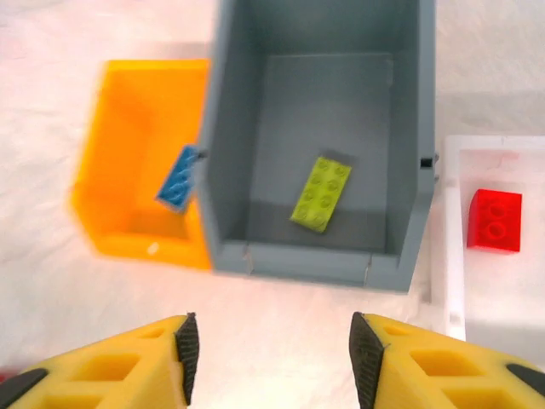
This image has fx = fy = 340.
Question: Which side of the photo is the blue brick at 178,176 on, left or right?
a) right b) left
Answer: b)

Question: Does the blue brick at 178,176 lie within pixel columns 0 to width / 2?
a) no b) yes
Answer: b)

Question: To crop the red brick at 494,219 out of this picture while leaving the lime brick at 322,194 in, which edge, left or right, should the crop come from?
a) left b) right
Answer: b)

